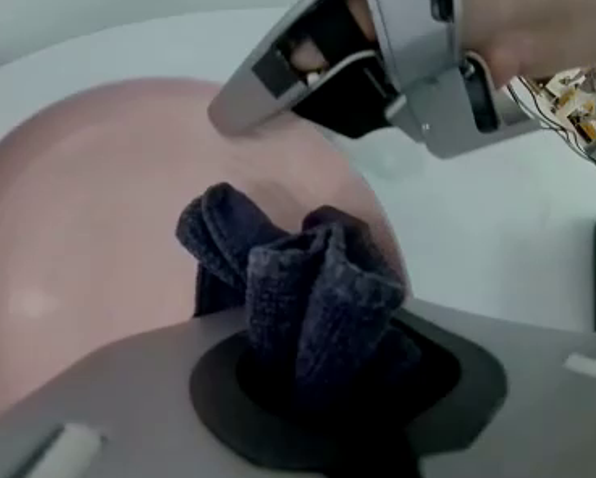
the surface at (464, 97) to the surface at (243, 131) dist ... 12.5 cm.
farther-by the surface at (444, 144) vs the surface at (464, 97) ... 2.5 cm.
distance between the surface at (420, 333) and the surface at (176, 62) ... 29.6 cm.
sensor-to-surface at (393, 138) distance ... 20.6 cm.
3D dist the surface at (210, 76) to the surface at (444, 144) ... 22.3 cm.
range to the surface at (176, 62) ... 20.1 cm.
